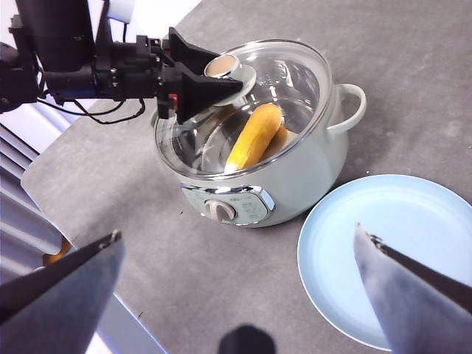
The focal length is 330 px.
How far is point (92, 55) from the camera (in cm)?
32.4
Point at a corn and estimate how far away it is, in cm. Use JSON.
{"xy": [264, 122], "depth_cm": 45.6}
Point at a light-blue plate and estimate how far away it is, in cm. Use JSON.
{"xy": [423, 220], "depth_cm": 38.6}
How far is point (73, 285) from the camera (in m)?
0.08
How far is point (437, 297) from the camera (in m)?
0.07
